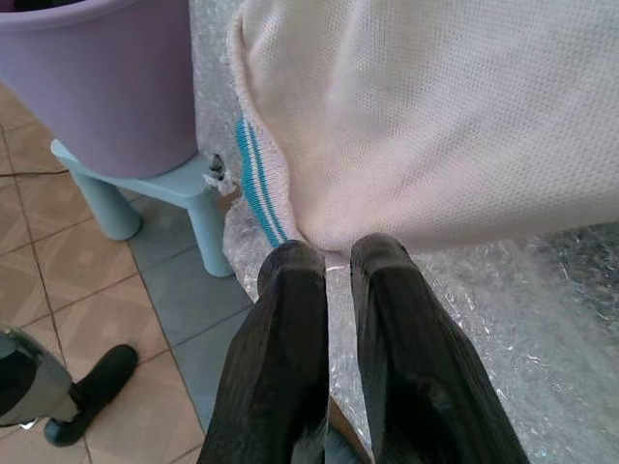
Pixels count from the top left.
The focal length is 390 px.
Under 200 centimeters from the camera, the spot at (127, 306)? Return a boolean.

true

What margin of depth does the spot at (341, 221) have over the spot at (294, 333) (centimeters)? Use a full sentence.

The camera's distance to the spot at (341, 221) is greater than its distance to the spot at (294, 333) by 4.9 centimeters.

Which of these two is further from the camera: the spot at (84, 288), the spot at (481, 197)? Use a full sentence.

When the spot at (84, 288) and the spot at (481, 197) are compared by camera distance, the farther is the spot at (84, 288).

distance from camera to the spot at (79, 322) (centimeters)? Use a full sentence.

The camera depth at the spot at (79, 322) is 83.4 centimeters.

